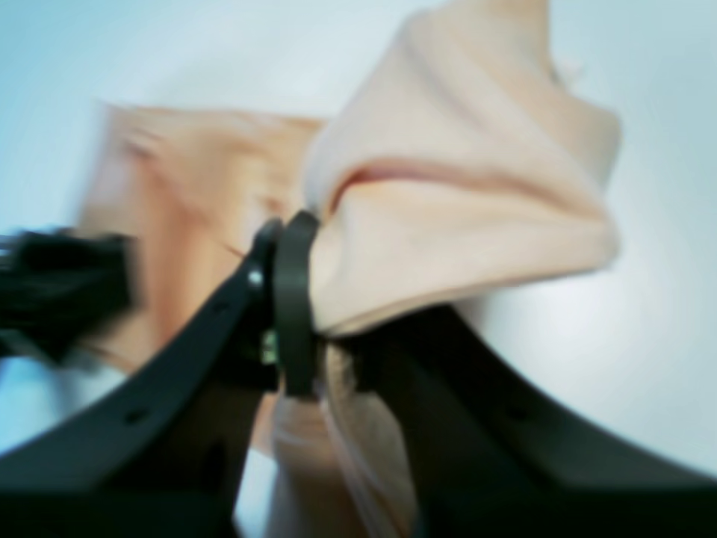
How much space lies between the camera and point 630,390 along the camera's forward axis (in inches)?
6.75

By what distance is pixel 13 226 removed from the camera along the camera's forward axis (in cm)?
33.4

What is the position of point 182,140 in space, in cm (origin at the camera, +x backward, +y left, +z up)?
(-25.9, 11.5, 8.4)

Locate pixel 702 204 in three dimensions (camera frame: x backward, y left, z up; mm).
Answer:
(-175, -139, 26)

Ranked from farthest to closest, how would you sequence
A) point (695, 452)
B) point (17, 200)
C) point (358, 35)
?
point (17, 200) → point (358, 35) → point (695, 452)

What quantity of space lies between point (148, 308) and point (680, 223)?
27.8cm

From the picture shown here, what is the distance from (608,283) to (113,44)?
389 mm

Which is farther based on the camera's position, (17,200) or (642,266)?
(17,200)

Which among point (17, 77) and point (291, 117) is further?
point (17, 77)

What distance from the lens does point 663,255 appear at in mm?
176

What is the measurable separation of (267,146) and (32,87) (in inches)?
11.31

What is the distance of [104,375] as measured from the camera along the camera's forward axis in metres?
0.271

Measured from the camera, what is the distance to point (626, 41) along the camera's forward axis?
0.194 metres

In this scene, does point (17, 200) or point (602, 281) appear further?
point (17, 200)

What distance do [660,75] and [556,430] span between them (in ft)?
0.650

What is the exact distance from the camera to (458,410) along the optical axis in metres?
0.063

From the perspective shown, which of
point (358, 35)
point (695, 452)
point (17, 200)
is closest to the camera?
point (695, 452)

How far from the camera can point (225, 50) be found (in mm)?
276

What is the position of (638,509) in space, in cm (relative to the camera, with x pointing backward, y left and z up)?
(-4.0, -2.6, -2.2)

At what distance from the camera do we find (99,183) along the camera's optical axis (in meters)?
0.289

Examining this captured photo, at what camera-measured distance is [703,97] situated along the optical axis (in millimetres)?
181

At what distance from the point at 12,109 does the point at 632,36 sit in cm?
48.7
